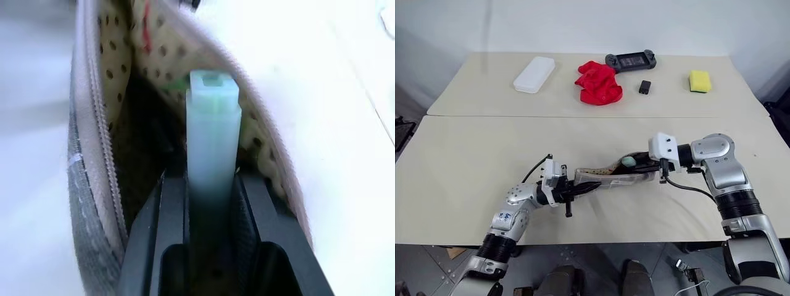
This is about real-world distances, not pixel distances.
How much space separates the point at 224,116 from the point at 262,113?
1.4 centimetres

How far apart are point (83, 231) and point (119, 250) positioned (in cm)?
1.2

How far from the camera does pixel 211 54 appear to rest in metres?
0.08

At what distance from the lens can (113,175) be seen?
70 mm

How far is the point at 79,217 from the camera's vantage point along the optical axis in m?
0.07

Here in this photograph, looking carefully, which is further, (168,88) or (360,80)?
(360,80)

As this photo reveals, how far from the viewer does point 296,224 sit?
0.06 meters

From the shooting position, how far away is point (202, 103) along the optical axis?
6.6 cm

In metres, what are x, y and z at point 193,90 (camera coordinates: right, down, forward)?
(0.000, -0.016, 0.067)

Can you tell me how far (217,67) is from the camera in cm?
7.9

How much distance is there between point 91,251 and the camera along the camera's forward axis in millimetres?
66

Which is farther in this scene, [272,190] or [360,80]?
[360,80]

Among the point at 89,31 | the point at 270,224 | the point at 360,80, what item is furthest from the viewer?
the point at 360,80

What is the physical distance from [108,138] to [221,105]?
0.04m

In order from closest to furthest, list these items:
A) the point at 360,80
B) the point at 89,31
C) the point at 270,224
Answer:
the point at 270,224 → the point at 89,31 → the point at 360,80

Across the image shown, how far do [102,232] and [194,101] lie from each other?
0.141 feet

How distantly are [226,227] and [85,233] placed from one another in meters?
0.04

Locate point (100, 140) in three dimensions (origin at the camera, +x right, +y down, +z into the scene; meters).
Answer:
(-0.028, -0.002, 0.072)

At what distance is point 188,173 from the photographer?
77 millimetres

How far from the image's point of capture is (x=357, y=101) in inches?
10.57

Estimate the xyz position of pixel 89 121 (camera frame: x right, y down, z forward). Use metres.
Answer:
(-0.032, -0.008, 0.074)

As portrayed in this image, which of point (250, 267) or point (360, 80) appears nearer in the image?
point (250, 267)
